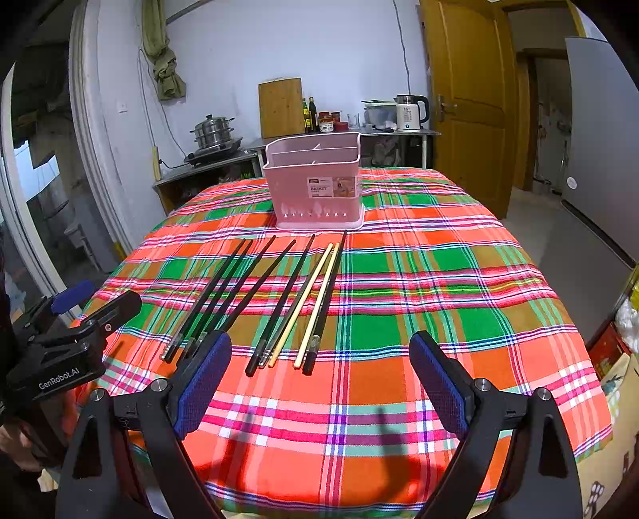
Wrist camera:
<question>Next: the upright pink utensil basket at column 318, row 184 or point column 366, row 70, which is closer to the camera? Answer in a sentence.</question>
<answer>Between the upright pink utensil basket at column 318, row 184 and point column 366, row 70, the lens is nearest to the upright pink utensil basket at column 318, row 184.</answer>
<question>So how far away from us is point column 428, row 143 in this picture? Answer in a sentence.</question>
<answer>The camera sees point column 428, row 143 at a depth of 1370 mm.</answer>
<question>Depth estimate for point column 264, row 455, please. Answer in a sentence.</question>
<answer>The distance from the camera to point column 264, row 455 is 139 mm.</answer>
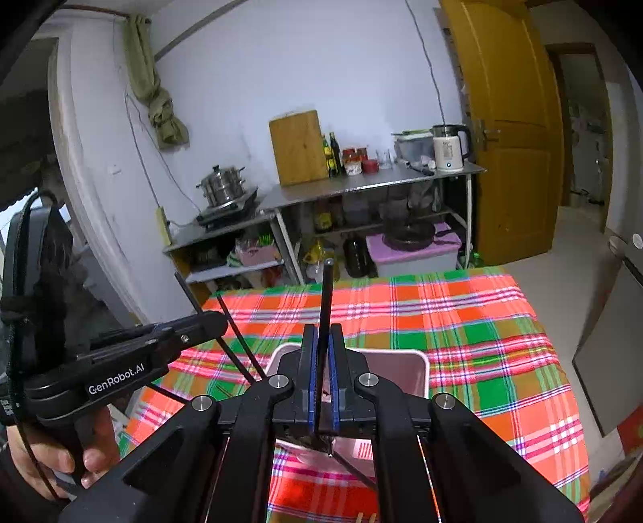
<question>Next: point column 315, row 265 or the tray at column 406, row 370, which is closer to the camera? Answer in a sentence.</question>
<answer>Between point column 315, row 265 and the tray at column 406, row 370, the lens is nearest to the tray at column 406, row 370.</answer>
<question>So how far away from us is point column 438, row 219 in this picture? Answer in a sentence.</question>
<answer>The camera sees point column 438, row 219 at a depth of 1437 mm.</answer>
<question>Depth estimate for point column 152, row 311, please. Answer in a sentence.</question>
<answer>The distance from the camera to point column 152, row 311 is 1181 mm.</answer>
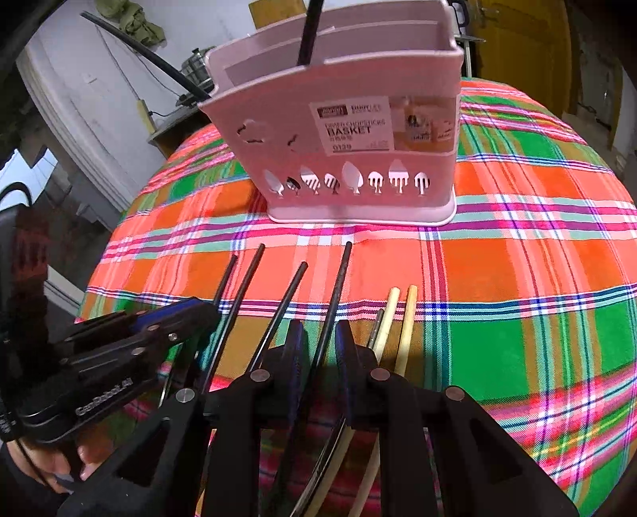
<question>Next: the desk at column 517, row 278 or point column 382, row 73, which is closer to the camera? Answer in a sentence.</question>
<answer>Between the desk at column 517, row 278 and point column 382, row 73, the lens is nearest to point column 382, row 73.</answer>
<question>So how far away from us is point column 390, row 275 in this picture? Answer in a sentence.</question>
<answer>The camera sees point column 390, row 275 at a depth of 136 mm.</answer>
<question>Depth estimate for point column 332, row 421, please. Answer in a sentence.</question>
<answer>The distance from the camera to point column 332, row 421 is 104 mm.</answer>
